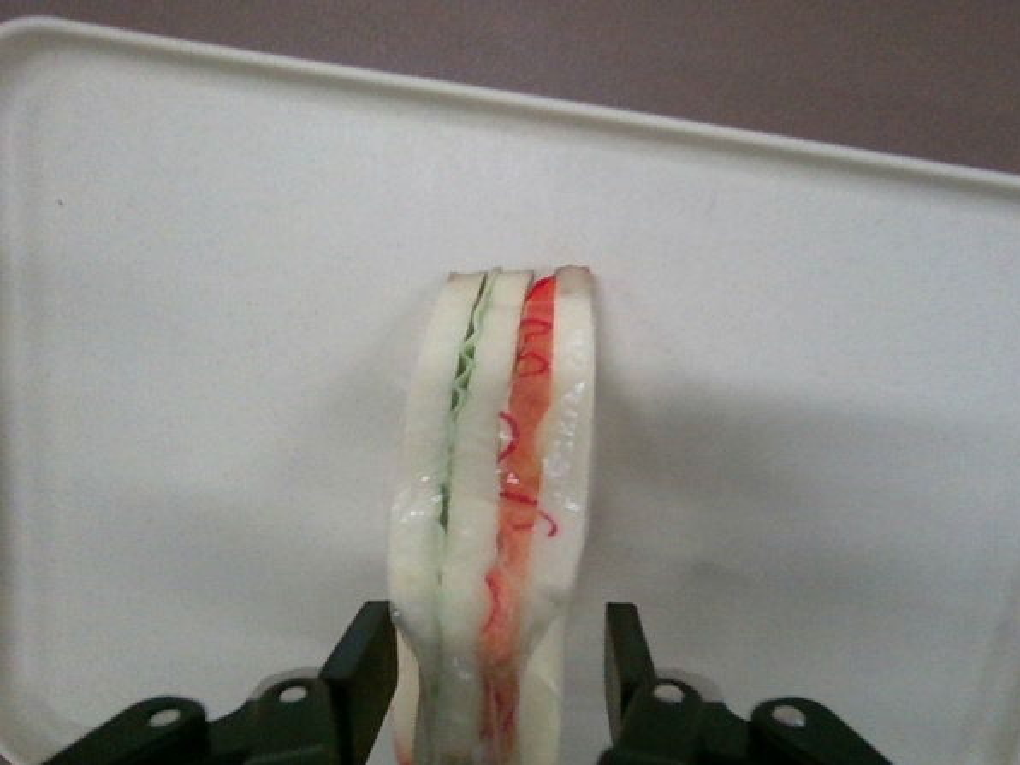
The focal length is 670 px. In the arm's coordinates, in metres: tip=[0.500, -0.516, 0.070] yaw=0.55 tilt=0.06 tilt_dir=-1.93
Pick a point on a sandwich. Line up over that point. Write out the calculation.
Sandwich: at (497, 445)
Where the gripper would land: (503, 632)
Gap right in the image ≈ 0.000 m
Gap up in the image ≈ 0.047 m
Image right, in the arm's axes = (cos(yaw), sin(yaw)) = (cos(0.55), sin(0.55)) = (0.853, 0.523)
Image up, in the arm's axes = (-sin(yaw), cos(yaw)) = (-0.523, 0.853)
Move = gap right * image right + gap up * image up = 0.000 * (0.853, 0.523) + 0.047 * (-0.523, 0.853) = (-0.025, 0.040) m
New position = tip + move = (0.500, -0.516) + (-0.025, 0.040) = (0.475, -0.476) m
Distance to move = sqrt((-0.025)^2 + 0.040^2) = 0.047 m
Lined up already (within 0.02 m)? 0.047 >= 0.02, so no
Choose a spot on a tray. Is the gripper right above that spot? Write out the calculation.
Tray: at (822, 375)
Where the gripper would land: (503, 632)
Gap right in the image ≈ 0.098 m
Gap up in the image ≈ 0.054 m
Image right, in the arm's axes = (cos(yaw), sin(yaw)) = (cos(0.55), sin(0.55)) = (0.853, 0.523)
Image up, in the arm's axes = (-sin(yaw), cos(yaw)) = (-0.523, 0.853)
Move = gap right * image right + gap up * image up = 0.098 * (0.853, 0.523) + 0.054 * (-0.523, 0.853) = (0.055, 0.097) m
New position = tip + move = (0.500, -0.516) + (0.055, 0.097) = (0.555, -0.419) m
Distance to move = sqrt(0.055^2 + 0.097^2) = 0.112 m
Lined up (within 0.02 m)? 0.112 >= 0.02, so no
